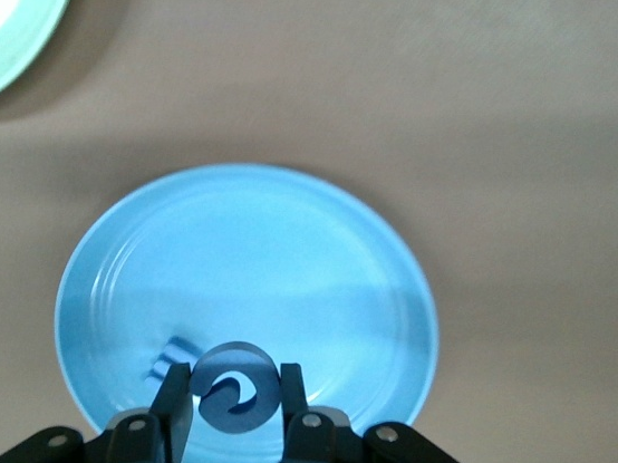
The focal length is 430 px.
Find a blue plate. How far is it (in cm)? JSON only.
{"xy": [350, 281], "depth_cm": 22.9}
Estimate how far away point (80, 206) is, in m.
0.234
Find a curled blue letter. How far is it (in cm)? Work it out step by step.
Pixel: (230, 389)
Endpoints: (200, 414), (271, 360)
Span in the image = sqrt((271 - 200)^2 + (414 - 360)^2) = 89 px
True span: about 3.1 cm
Depth = focal length * true span / span in the image = 430 * 3.1 / 89 = 15.0 cm
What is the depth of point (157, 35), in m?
0.206
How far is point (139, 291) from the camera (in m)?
0.237
